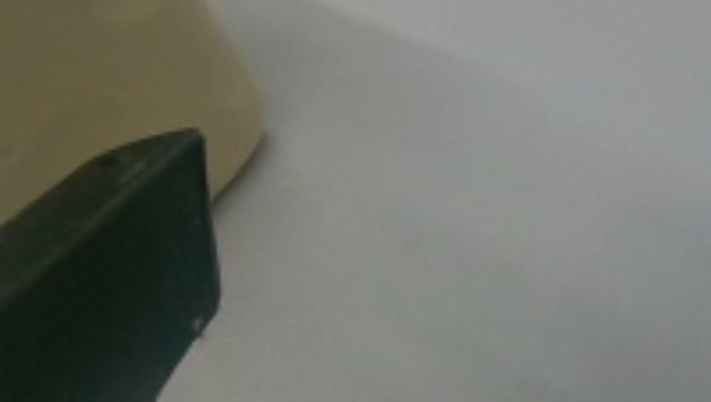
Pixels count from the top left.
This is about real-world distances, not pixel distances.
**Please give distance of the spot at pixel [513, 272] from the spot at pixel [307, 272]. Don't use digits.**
fifty-seven millimetres

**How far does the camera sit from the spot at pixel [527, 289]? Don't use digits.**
two hundred one millimetres

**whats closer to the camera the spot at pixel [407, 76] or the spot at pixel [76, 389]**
the spot at pixel [76, 389]

